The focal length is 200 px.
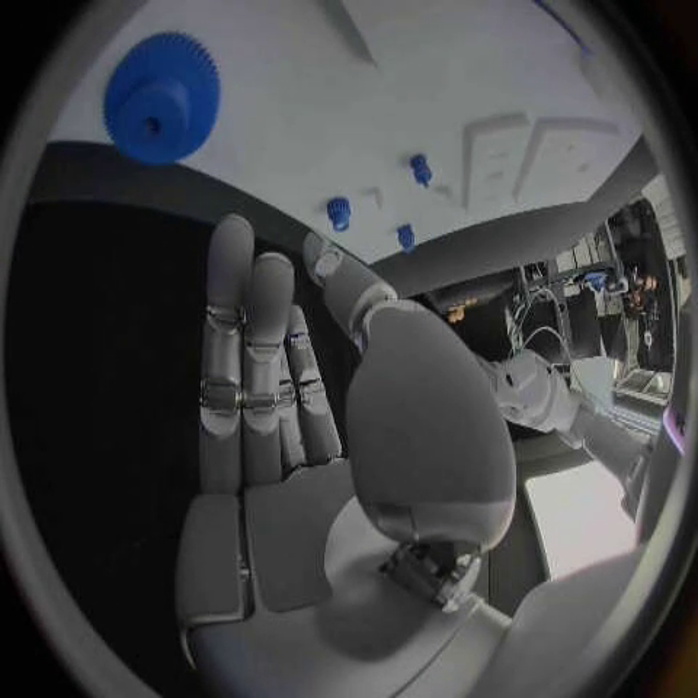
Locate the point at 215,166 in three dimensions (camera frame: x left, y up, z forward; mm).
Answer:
(84, 97, 92)

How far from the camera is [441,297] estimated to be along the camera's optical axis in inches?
50.58

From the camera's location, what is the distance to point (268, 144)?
92mm

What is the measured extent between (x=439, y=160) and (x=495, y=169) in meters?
0.06

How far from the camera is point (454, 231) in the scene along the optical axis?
10.10 inches

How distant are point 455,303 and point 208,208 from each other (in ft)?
5.41

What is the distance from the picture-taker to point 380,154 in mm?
117

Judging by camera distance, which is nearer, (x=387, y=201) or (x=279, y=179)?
(x=279, y=179)

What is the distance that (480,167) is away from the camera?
0.383 ft

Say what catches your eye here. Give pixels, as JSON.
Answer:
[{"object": "board", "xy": [365, 89]}, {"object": "gear", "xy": [162, 95]}]

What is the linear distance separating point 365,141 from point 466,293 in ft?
4.80

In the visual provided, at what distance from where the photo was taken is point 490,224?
237 millimetres

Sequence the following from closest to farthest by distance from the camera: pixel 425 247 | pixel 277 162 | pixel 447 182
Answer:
1. pixel 277 162
2. pixel 447 182
3. pixel 425 247

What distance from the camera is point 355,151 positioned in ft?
0.37

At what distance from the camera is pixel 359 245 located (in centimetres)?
25.6

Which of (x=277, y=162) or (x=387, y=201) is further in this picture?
(x=387, y=201)

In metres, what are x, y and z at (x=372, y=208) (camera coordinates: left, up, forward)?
(-0.031, 0.115, 0.181)

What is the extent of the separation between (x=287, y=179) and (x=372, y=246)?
166 mm
